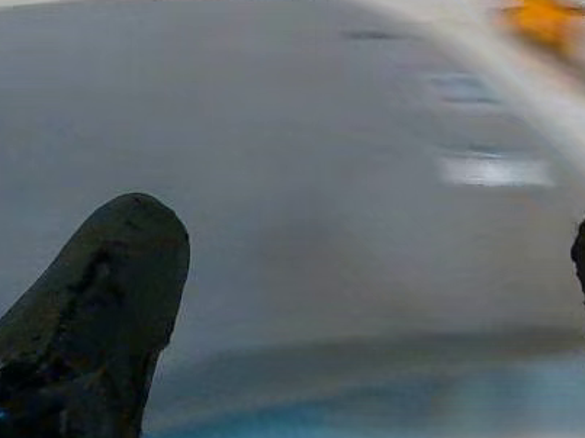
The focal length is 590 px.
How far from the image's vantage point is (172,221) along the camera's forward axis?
0.098m

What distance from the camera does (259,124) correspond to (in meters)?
0.191

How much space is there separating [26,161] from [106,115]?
2.7cm

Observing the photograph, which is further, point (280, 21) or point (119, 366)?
point (280, 21)

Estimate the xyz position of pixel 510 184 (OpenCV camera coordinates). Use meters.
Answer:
(0.073, -0.011, 0.195)

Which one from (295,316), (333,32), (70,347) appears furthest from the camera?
(333,32)

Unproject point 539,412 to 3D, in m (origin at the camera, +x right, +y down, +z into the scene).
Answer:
(0.113, 0.089, 0.269)

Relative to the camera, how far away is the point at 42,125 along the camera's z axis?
184 millimetres

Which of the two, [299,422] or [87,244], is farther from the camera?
[299,422]

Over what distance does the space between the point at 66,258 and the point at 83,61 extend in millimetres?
143

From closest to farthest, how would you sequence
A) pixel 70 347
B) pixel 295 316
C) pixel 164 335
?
1. pixel 70 347
2. pixel 164 335
3. pixel 295 316

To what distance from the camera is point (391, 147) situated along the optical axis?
194 mm

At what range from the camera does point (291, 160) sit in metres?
0.186

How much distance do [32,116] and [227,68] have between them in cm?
6.3

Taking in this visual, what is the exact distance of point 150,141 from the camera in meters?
0.184

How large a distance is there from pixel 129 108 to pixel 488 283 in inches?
4.97

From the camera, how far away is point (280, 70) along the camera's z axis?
0.207m

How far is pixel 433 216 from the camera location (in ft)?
0.614

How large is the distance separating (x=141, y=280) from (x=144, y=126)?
114 mm

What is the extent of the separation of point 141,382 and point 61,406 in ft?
0.057

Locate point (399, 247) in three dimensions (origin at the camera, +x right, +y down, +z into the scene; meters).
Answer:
(0.033, 0.009, 0.184)

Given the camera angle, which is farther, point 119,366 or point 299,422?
point 299,422

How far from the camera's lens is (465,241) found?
187mm
